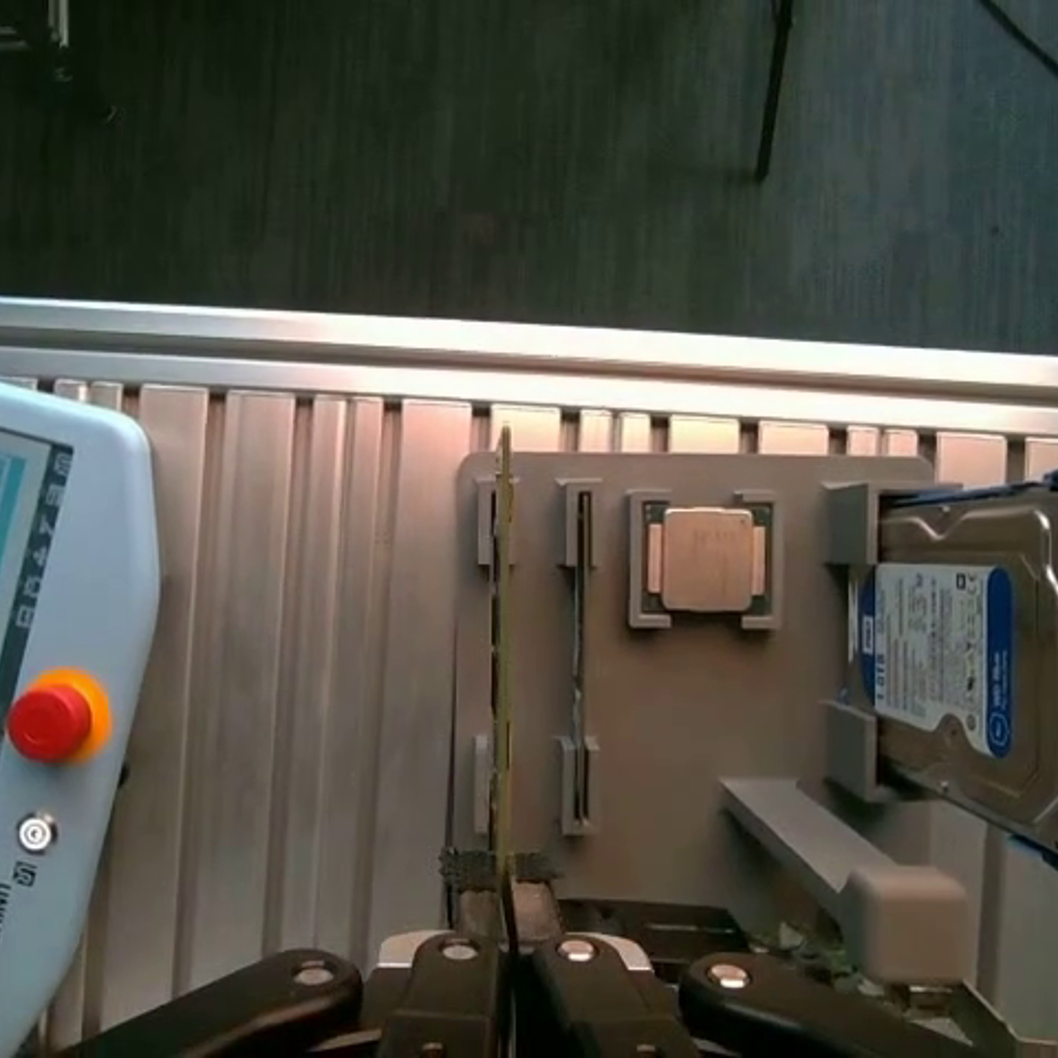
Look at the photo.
> Listing the hard drive located at x=1006, y=671 and the red stop button located at x=51, y=717 by position from left to right, someone accidentally reversed the order. Which ended up last, the red stop button located at x=51, y=717 or the hard drive located at x=1006, y=671?
the red stop button
> Would pushing the red stop button located at x=51, y=717 to the left, as seen from the camera, move it toward the hard drive located at x=1006, y=671?
no
